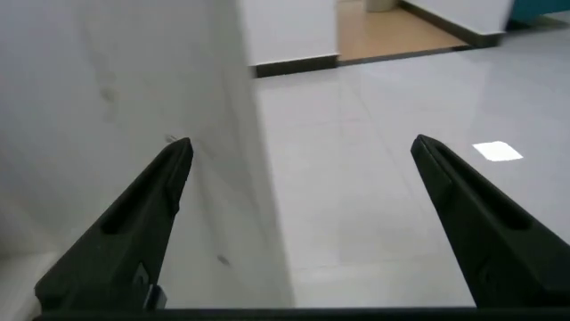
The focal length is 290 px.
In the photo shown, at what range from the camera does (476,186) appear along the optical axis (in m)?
0.09
